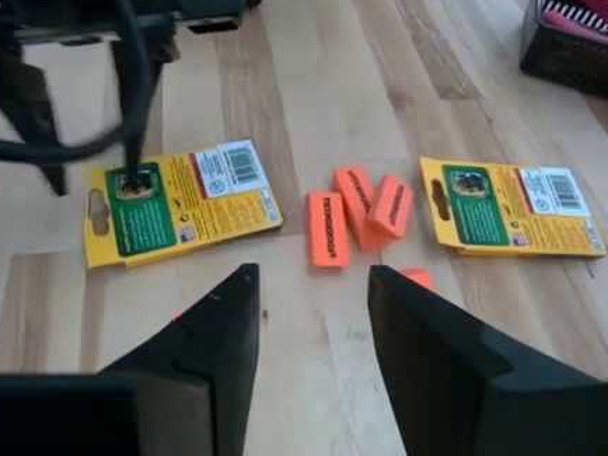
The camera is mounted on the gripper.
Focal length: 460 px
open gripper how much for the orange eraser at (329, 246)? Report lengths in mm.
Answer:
23 mm
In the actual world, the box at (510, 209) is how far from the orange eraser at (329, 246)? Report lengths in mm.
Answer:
129 mm
